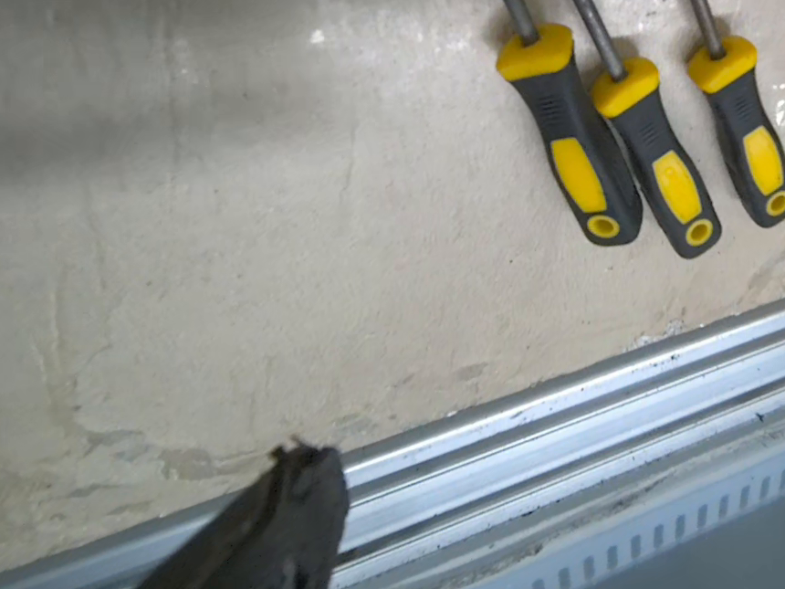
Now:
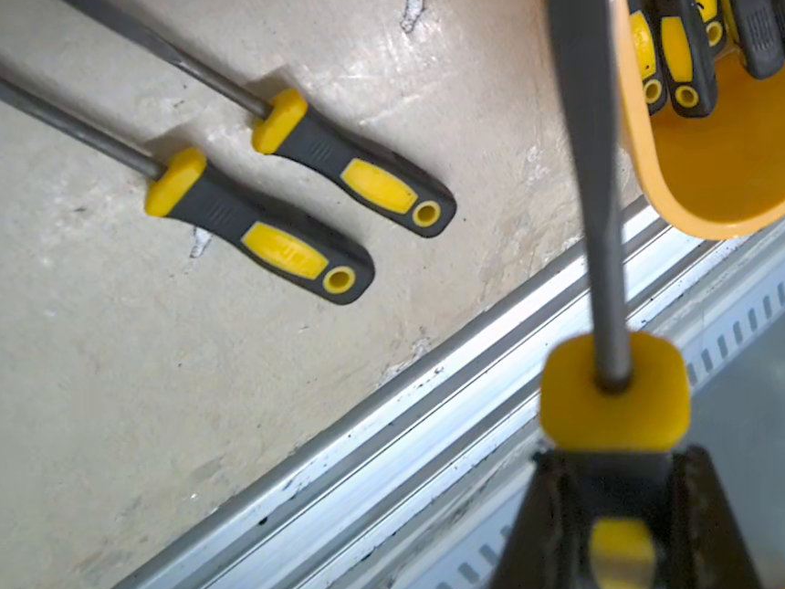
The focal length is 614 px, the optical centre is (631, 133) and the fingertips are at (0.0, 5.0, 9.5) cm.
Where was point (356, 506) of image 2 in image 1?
[549, 459]
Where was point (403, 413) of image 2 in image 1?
[629, 385]
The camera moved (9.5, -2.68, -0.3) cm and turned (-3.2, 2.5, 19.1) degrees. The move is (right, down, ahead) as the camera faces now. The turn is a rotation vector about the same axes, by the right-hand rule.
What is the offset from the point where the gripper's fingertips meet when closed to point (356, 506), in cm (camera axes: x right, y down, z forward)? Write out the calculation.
Match in image 1: (549, 459)
Lens distortion: small
Corrected for the turn = (549, 459) rotated by (3.2, -2.5, -19.1) degrees = (628, 431)
Disparity in x = 628 - 356 = 272 px
Pixels from centre = 628 - 631 = -3 px
Depth = (focal length * move right - pixels from centre * move ahead) / disparity = (614 * 9.5 - (-3) * (-0.3)) / 272 = (5833 - 0.9) / 272 = 5832.1 / 272 = 21.4 cm
Right of the camera ~ -9.6 cm
Down from the camera ~ 12.2 cm
From the fingertips = (right, down, depth) - fingertips = (-9.6, 12.2, 21.4) - (0.0, 5.0, 9.5) = (-9.6, 7.2, 11.9) cm
Would closing now pinch that exact spot? no
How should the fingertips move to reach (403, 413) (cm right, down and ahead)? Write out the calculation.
Match in image 1: (629, 385)
Lens distortion: small
Corrected for the turn = (629, 385) rotated by (3.2, -2.5, -19.1) degrees = (678, 338)
Disparity in x = 678 - 403 = 275 px
Pixels from centre = 678 - 631 = 47 px
Depth = (focal length * move right - pixels from centre * move ahead) / disparity = (614 * 9.5 - 47 * (-0.3)) / 275 = (5833 - (-14.1)) / 275 = 5847.1 / 275 = 21.3 cm
Right of the camera ~ -7.9 cm
Down from the camera ~ 9.1 cm
From the fingertips = (right, down, depth) - fingertips = (-7.9, 9.1, 21.3) - (0.0, 5.0, 9.5) = (-7.9, 4.1, 11.8) cm
Would closing now pinch that exact spot? no
